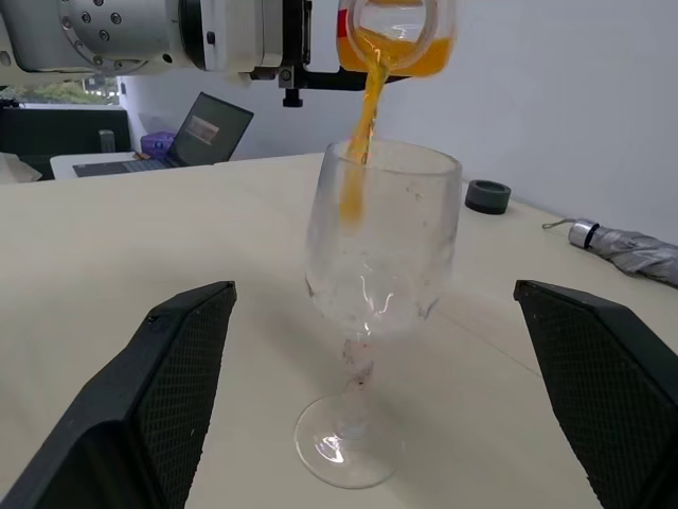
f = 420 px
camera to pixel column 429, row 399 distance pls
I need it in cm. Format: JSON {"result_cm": 29.5}
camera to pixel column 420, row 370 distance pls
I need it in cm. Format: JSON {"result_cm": 32.2}
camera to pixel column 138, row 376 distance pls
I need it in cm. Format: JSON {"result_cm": 6.1}
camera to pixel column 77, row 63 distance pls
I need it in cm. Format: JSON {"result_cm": 24.8}
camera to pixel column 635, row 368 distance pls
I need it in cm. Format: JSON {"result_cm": 6.4}
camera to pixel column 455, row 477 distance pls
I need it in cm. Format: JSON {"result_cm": 24.1}
